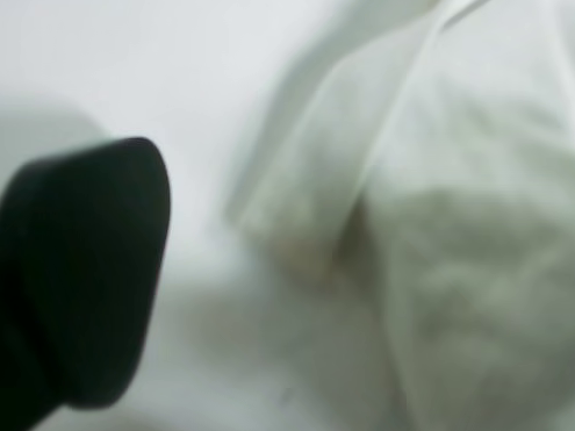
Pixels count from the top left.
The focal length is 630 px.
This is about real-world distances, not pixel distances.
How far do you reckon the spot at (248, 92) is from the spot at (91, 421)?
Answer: 7.8cm
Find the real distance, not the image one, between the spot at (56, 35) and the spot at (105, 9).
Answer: 1.2cm
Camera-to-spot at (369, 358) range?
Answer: 14.1cm
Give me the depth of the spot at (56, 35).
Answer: 15.1cm
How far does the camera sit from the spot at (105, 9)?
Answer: 15.1cm
